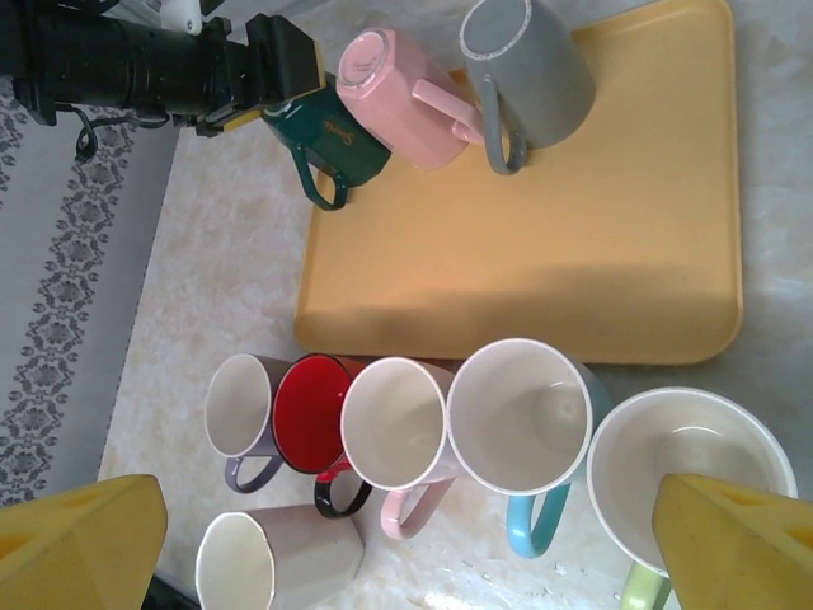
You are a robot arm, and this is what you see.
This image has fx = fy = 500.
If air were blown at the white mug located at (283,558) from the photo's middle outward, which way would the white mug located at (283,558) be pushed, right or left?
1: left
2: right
1

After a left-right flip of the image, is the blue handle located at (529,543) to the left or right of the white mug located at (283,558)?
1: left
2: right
1

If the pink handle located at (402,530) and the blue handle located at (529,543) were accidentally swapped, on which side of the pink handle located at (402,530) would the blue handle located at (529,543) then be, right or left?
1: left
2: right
1

